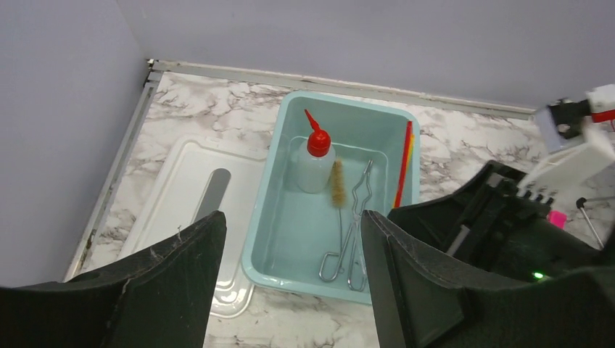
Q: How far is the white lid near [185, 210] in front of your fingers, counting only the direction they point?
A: 21.4 centimetres
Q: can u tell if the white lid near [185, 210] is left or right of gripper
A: Left
